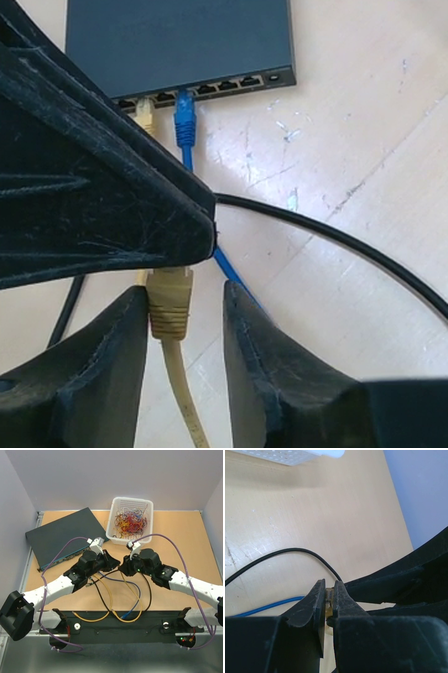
[request] Give me the fingertip distance to the blue plug located at (184, 119). In centimeters, please.
[reply] 18.6
[request] How far is the small black switch box located at (181, 20) from me, looking through this camera, in centimeters?
[reply] 32.0
[request] The gripper needs to line up with the small black switch box located at (181, 20); what side-to-side move does that take, in centimeters? Count right as positive.
[reply] -0.7
